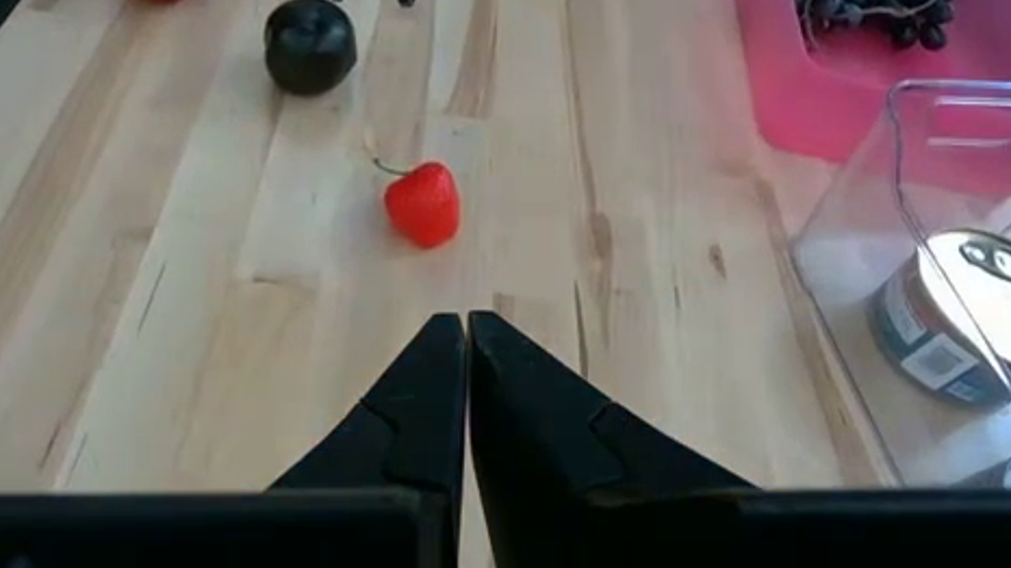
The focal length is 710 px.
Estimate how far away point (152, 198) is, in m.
0.374
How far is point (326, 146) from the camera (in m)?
0.413
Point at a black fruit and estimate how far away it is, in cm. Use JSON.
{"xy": [309, 46], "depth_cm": 40.8}
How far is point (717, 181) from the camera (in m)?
0.435
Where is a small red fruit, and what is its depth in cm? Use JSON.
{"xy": [421, 204], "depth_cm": 36.0}
